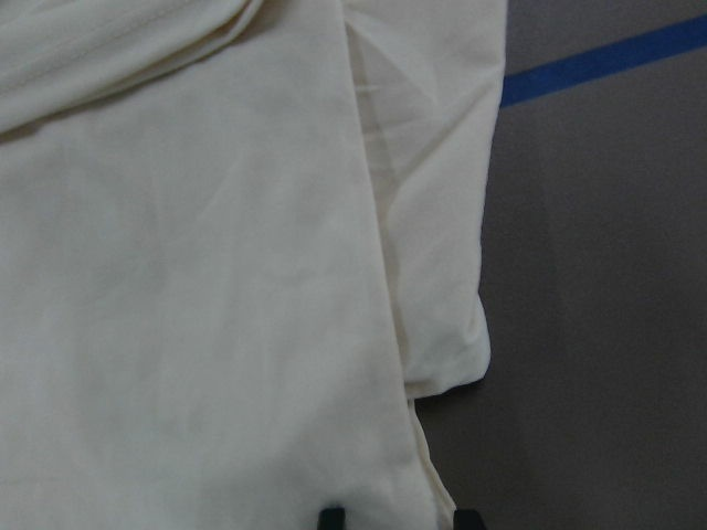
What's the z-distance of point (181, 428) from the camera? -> 17.1cm
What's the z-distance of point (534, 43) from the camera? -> 17.4cm
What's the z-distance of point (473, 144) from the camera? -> 16.6cm
